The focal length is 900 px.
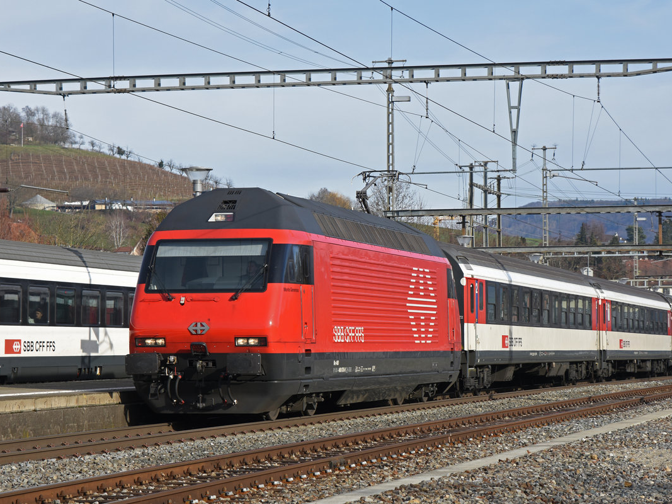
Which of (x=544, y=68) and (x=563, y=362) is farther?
(x=563, y=362)

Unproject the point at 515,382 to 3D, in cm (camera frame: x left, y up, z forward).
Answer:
(-608, -441, 3028)

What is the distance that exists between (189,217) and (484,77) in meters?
9.22

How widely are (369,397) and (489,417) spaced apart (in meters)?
2.28

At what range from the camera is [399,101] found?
111ft

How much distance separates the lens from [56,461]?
1060 centimetres

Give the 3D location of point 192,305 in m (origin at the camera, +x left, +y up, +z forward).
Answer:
(2.20, -0.81, 13.71)

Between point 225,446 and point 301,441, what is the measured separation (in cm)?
109

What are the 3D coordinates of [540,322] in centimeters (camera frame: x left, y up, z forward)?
(-586, -204, 2567)

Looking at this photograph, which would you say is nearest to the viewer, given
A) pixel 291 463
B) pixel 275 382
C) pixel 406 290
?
pixel 291 463

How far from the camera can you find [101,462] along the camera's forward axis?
1056cm

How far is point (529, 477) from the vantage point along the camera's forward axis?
386 inches

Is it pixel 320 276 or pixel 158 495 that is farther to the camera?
pixel 320 276

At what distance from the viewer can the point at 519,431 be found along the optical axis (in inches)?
587

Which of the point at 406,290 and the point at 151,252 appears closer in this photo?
the point at 151,252

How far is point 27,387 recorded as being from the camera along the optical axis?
61.4 ft

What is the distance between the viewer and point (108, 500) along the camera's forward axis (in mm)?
8408

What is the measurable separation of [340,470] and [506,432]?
5.19m

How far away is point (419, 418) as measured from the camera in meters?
16.8

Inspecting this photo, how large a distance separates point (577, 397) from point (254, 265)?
42.7 ft

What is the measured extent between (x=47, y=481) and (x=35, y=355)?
38.7 feet

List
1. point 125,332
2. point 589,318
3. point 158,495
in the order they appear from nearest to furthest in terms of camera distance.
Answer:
1. point 158,495
2. point 125,332
3. point 589,318

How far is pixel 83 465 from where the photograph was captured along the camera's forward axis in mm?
10336
